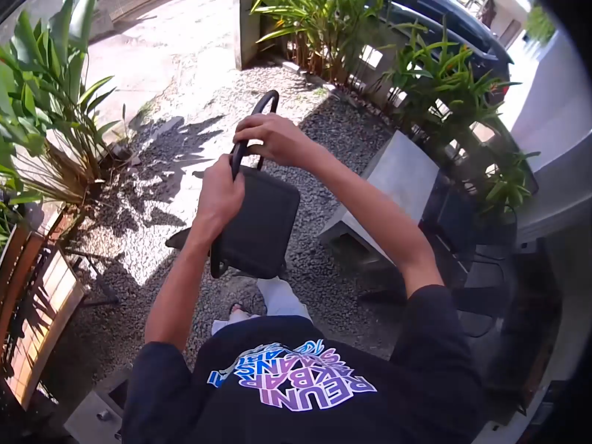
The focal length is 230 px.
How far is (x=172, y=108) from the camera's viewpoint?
5.572 feet

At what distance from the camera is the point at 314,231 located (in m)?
1.482

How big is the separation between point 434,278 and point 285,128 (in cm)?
31.9

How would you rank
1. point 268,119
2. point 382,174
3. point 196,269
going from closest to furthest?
point 196,269
point 268,119
point 382,174

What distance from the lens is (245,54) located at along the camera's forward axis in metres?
1.498

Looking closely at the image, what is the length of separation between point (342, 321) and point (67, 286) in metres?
1.684

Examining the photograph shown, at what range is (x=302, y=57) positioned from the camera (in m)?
1.694

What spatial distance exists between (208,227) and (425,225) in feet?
5.345

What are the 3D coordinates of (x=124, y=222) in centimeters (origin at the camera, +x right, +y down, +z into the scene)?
(-116.6, 0.9, 124.2)

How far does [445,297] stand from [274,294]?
713mm

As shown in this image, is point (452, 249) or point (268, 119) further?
point (452, 249)

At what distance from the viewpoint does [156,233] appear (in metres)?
1.299

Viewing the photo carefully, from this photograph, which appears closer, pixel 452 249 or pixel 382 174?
pixel 382 174

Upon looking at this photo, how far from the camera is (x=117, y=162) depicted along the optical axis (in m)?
1.315

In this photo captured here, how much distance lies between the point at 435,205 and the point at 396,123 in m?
0.783

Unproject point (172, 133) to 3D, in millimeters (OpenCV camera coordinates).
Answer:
(-953, -705, 1500)

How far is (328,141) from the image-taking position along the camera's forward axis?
1.650 metres

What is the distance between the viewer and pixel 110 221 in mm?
1222

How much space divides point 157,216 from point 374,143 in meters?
1.734

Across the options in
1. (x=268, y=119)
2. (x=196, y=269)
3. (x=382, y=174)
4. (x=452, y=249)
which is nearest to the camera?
(x=196, y=269)

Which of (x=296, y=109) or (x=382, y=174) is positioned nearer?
(x=382, y=174)

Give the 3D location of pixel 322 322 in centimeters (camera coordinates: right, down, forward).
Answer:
(19.3, 65.7, 138.8)

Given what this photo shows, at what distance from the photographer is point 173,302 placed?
0.289m
